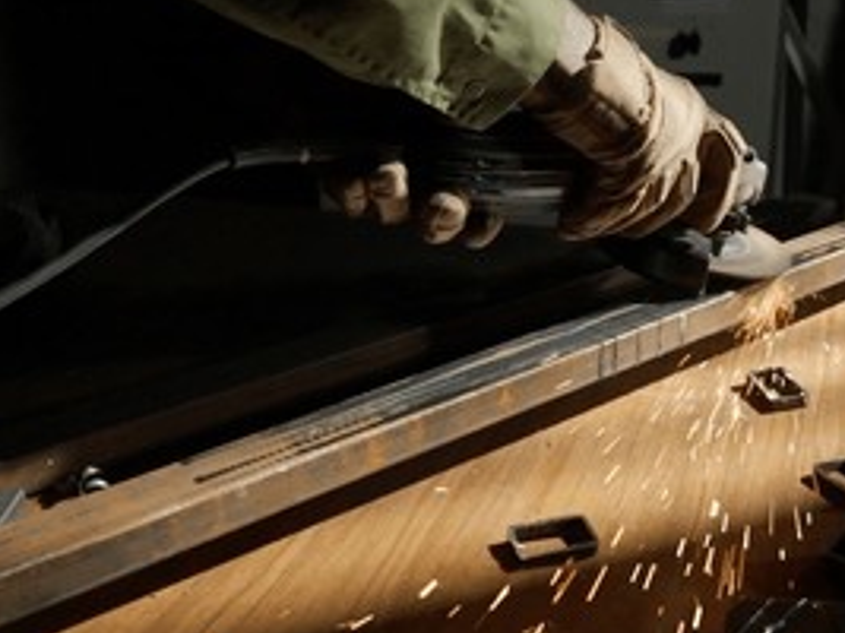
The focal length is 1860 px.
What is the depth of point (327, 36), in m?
0.999
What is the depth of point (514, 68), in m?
1.078
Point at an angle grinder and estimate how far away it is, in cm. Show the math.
Position in the image: (558, 172)
Endpoints: (409, 147), (786, 270)
Span in the image = √((786 - 409)² + (270 - 147)²) = 397 px
True span ≈ 26.3 cm
Distance from the camera = focal length × true span / span in the image = 1860 × 26.3 / 397 = 123.2 cm
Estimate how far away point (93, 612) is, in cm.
100.4
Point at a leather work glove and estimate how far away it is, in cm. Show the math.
Position in the image: (644, 144)
Endpoints: (552, 71), (723, 216)
Span in the image = √((723 - 552)² + (216 - 71)²) = 224 px
True span ≈ 14.8 cm
Distance from the camera = focal length × true span / span in the image = 1860 × 14.8 / 224 = 122.9 cm
